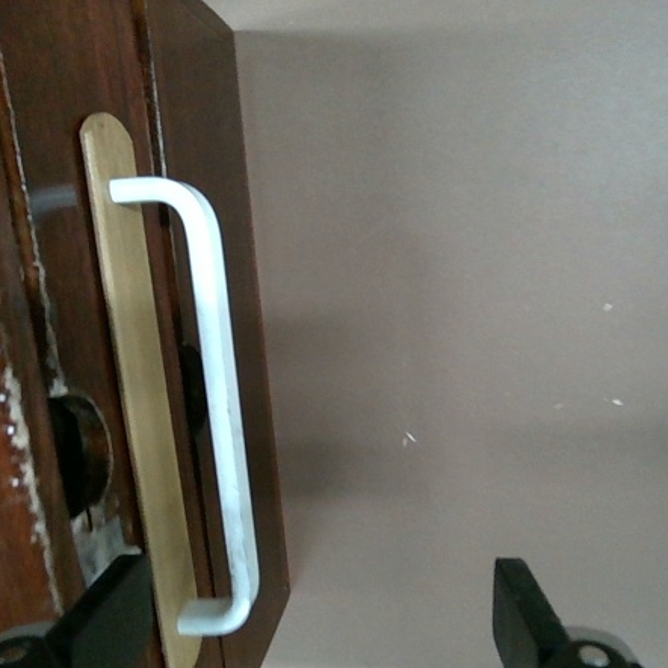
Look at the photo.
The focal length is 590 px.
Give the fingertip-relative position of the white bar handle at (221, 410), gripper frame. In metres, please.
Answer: 0.036 to the left / 0.045 up / 0.037 forward
